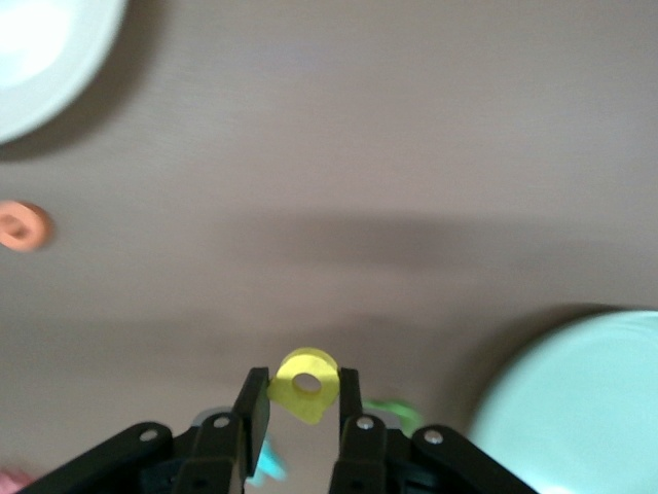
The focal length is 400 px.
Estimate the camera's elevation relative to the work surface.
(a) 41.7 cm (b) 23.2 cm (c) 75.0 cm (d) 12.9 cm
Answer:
b
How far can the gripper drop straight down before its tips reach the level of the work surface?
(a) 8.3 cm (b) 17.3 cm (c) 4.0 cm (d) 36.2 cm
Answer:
a
